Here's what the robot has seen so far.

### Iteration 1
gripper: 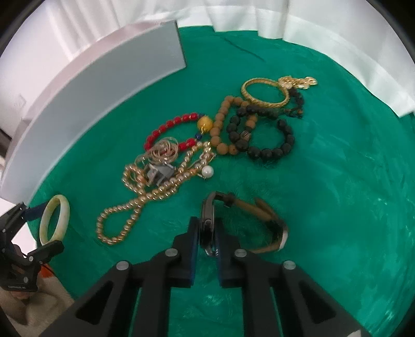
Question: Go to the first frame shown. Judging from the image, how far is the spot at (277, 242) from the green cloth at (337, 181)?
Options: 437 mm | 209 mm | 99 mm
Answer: 99 mm


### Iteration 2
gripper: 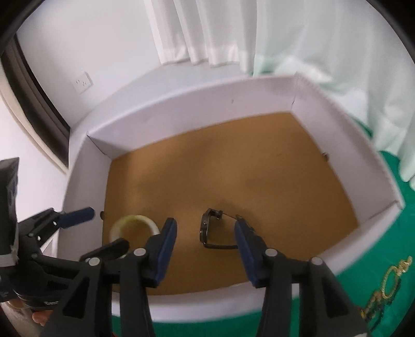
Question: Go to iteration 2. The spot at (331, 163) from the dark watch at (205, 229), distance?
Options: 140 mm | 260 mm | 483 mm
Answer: 260 mm

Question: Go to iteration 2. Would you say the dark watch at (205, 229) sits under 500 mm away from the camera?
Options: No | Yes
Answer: Yes

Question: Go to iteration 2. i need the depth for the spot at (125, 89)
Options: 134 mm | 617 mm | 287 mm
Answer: 617 mm

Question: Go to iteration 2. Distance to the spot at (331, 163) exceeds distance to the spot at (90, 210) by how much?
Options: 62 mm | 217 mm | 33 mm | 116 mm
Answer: 62 mm

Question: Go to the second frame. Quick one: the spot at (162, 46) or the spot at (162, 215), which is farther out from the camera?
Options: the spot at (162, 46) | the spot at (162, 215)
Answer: the spot at (162, 46)

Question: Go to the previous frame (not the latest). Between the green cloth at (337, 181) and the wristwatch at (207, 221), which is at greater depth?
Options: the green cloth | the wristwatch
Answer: the green cloth

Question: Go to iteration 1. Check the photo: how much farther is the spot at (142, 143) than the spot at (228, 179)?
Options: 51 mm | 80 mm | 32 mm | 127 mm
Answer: 32 mm

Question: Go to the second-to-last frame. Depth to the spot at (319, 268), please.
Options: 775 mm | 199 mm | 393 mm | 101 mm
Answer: 101 mm

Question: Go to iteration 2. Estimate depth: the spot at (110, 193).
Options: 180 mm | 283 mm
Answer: 283 mm

